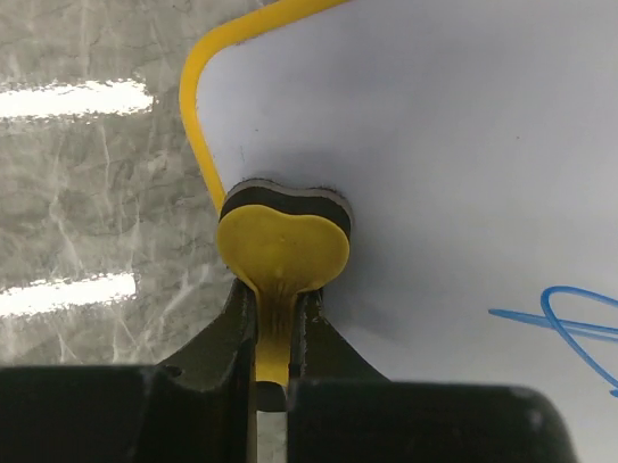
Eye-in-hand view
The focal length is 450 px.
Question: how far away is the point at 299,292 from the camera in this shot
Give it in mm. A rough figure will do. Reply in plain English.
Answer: 128 mm from the camera.

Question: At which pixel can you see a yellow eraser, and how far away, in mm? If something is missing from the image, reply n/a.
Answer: 283,242, 122 mm

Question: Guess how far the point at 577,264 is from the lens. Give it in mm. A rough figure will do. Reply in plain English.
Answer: It's about 179 mm away.

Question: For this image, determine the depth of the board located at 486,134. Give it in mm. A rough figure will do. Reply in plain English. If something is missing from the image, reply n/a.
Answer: 165 mm, roughly.

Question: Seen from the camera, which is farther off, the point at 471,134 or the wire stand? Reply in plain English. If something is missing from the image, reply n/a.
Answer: n/a

